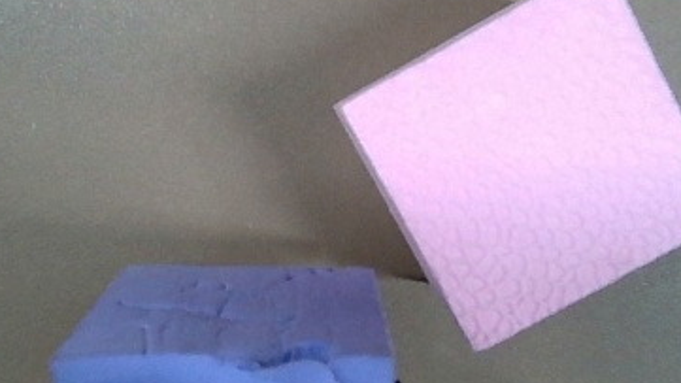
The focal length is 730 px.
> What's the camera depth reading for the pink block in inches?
5.8 inches
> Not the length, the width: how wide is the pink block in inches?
2.4 inches
